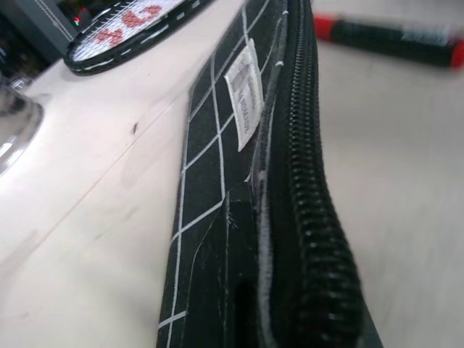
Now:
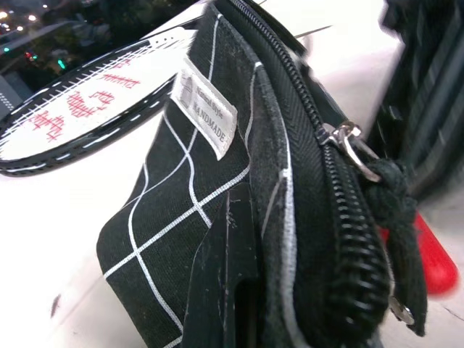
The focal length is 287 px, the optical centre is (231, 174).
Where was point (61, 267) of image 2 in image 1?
[135, 111]
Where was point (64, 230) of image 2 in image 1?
[134, 94]
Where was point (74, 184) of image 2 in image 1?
[136, 69]
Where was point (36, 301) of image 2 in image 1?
[122, 130]
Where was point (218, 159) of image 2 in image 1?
moved
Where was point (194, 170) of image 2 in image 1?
moved
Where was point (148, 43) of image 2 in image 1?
out of view
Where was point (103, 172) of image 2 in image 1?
[158, 58]
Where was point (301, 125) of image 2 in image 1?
moved
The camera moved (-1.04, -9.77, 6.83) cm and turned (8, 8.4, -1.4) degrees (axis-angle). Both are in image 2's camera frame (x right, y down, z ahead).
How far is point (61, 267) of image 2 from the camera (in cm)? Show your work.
Match in image 1: (135, 111)
Lens distortion: small
Corrected for the turn = (135, 111) rotated by (-8, -8.4, 1.4) degrees = (89, 147)
Shift in y = 147 − 267 = -120 px
Pixels from centre = 147 − 174 = -27 px
Depth = (focal length × move down − pixels from centre × move ahead) ÷ shift = (287 × (-9.77) − (-27) × 6.83) ÷ (-120) = (-2803.99 − (-184.41)) ÷ (-120) = -2619.58 ÷ (-120) = 21.8 cm
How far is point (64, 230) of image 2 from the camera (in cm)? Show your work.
Match in image 1: (134, 94)
Lens distortion: small
Corrected for the turn = (134, 94) rotated by (-8, -8.4, 1.4) degrees = (90, 129)
Shift in y = 129 − 230 = -101 px
Pixels from centre = 129 − 174 = -45 px
Depth = (focal length × move down − pixels from centre × move ahead) ÷ shift = (287 × (-9.77) − (-45) × 6.83) ÷ (-101) = (-2803.99 − (-307.35)) ÷ (-101) = -2496.64 ÷ (-101) = 24.7 cm
